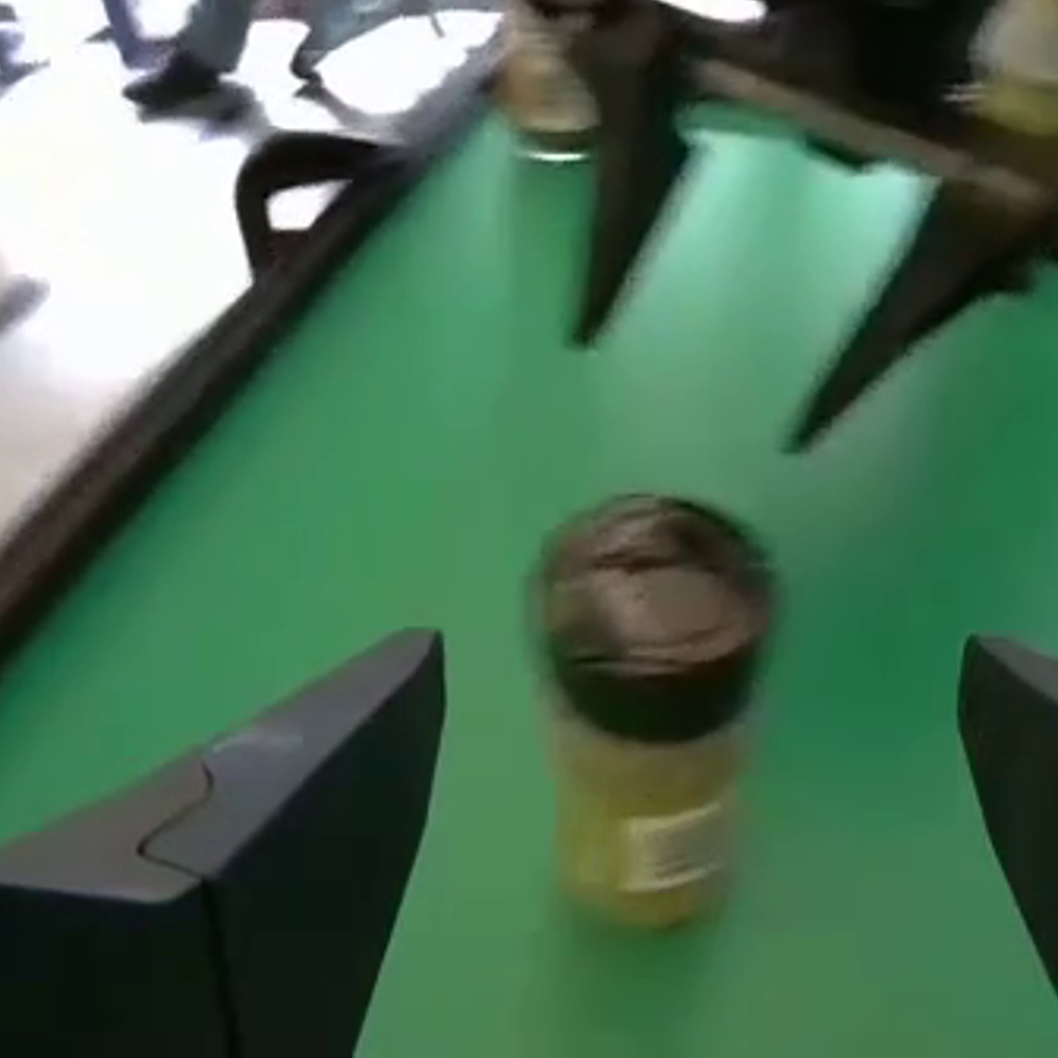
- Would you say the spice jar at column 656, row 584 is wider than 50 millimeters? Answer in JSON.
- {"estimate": false}
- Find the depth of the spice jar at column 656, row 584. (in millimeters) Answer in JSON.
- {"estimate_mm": 177}
